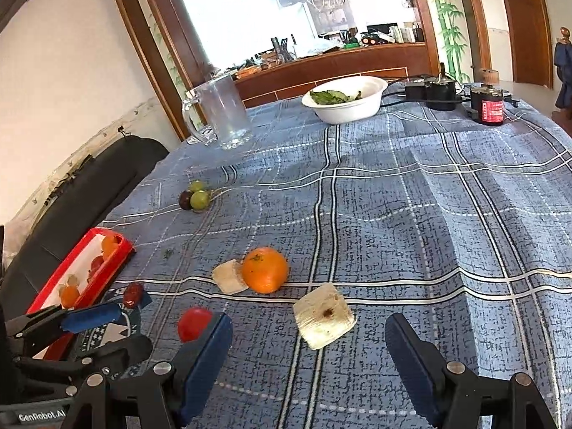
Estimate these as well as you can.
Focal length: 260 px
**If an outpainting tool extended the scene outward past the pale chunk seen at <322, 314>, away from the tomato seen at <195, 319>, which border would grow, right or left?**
Right

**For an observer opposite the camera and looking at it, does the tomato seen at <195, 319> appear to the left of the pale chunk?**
No

